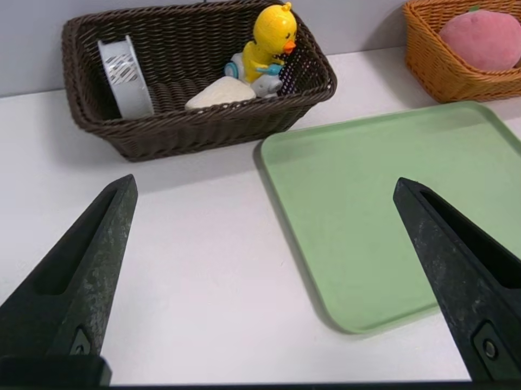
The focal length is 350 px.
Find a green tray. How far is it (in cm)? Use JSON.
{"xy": [445, 145], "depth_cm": 49.3}
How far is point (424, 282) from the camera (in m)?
0.377
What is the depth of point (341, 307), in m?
0.356
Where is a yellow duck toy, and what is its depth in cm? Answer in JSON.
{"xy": [271, 44], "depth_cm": 43.1}
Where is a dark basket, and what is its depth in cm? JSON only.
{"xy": [187, 37], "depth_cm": 47.7}
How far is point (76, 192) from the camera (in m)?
0.419
